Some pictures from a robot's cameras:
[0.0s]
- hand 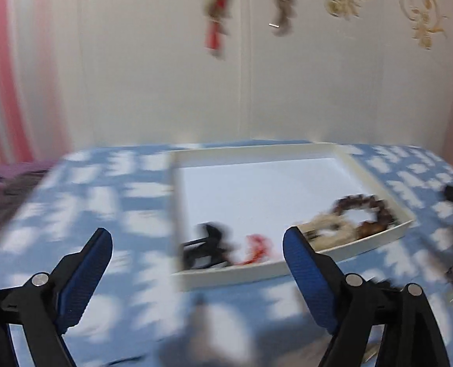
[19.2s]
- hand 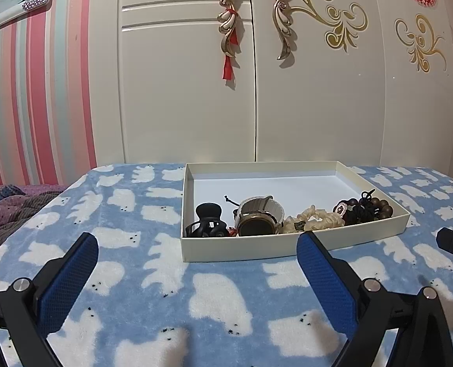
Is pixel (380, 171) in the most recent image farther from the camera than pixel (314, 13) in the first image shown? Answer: yep
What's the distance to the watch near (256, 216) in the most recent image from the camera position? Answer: 263 millimetres
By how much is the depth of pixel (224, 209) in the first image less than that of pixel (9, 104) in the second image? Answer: 604 millimetres
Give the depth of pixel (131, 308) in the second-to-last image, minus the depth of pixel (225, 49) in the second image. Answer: -273 millimetres
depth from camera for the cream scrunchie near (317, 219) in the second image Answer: 282 millimetres
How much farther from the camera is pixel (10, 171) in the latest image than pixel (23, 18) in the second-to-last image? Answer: 483 millimetres
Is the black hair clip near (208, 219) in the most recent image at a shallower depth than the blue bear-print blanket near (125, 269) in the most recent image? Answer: nope
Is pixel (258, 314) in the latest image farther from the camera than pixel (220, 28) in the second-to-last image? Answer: nope
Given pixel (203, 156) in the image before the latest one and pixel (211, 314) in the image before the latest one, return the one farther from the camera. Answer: pixel (203, 156) in the image before the latest one
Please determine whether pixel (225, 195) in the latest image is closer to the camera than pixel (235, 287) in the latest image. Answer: nope
